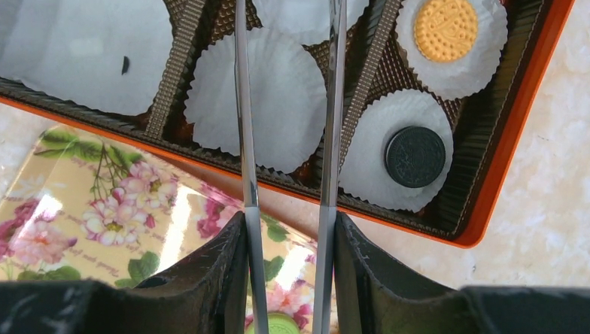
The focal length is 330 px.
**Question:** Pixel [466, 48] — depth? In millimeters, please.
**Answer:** approximately 239 mm

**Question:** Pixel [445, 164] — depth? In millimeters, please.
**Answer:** approximately 245 mm

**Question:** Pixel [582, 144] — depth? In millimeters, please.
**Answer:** approximately 284 mm

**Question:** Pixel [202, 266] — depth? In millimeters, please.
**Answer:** approximately 84 mm

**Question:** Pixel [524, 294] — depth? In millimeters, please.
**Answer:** approximately 32 mm

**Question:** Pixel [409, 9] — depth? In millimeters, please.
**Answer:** approximately 231 mm

